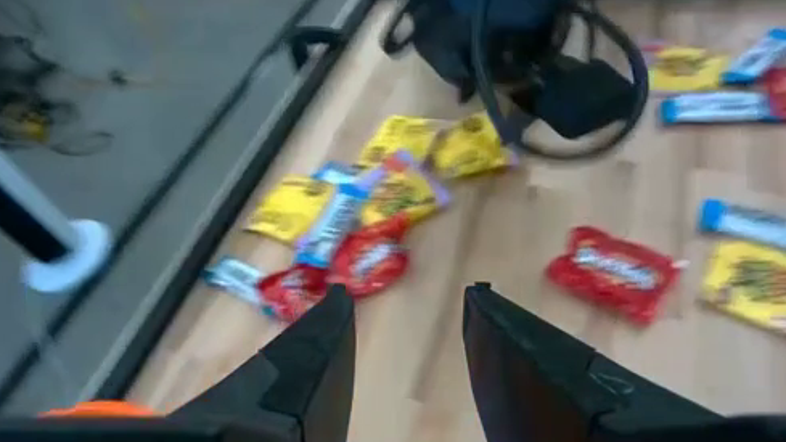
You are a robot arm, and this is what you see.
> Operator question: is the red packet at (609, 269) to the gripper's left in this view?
No
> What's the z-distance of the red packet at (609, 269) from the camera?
Around 39.8 centimetres
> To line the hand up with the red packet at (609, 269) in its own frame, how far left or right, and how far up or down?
Right 17.8 centimetres, down 11.8 centimetres
